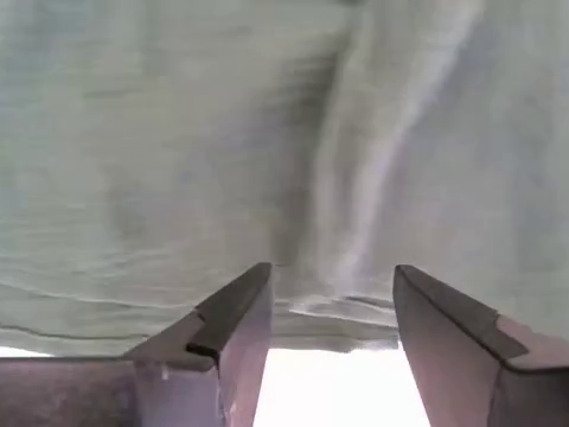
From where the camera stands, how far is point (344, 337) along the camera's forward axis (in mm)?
198

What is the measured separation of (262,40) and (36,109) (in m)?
0.100

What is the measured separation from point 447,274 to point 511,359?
0.499 ft

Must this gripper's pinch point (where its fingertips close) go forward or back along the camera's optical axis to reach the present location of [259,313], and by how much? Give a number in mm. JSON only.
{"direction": "back", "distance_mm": 23}

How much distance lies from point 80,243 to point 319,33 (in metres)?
0.143

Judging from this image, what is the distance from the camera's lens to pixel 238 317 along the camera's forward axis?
7.2 cm

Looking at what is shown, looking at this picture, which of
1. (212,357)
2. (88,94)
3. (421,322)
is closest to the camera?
(212,357)

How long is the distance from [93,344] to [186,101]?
11.8 cm

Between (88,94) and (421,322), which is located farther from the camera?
(88,94)

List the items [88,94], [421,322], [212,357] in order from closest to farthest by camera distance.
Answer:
[212,357], [421,322], [88,94]

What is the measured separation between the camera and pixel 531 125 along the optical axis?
0.196 metres

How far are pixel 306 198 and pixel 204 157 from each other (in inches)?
2.02

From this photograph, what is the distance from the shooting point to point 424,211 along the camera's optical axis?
0.196 meters

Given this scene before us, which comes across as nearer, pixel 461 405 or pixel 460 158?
pixel 461 405

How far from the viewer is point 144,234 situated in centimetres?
17.4

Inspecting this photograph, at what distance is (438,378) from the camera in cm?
7.9

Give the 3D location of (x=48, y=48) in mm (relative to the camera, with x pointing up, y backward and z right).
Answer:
(67, -158, -96)

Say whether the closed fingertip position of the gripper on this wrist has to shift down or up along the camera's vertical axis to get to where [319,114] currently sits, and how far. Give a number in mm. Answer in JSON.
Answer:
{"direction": "up", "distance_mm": 66}

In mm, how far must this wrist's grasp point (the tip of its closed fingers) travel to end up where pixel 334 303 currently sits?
83

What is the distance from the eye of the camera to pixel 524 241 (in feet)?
0.659

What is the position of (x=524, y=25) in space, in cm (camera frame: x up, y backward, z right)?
(9.5, -19.0, 12.2)

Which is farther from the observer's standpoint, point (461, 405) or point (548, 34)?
point (548, 34)

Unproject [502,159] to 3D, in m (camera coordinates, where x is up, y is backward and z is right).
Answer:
(0.028, -0.197, 0.114)

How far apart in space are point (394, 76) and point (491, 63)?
56 mm

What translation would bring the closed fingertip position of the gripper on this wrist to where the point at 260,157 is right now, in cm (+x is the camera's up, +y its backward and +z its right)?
(4.5, -7.1, -2.5)

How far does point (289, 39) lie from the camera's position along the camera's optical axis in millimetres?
175

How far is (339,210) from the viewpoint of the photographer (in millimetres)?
183
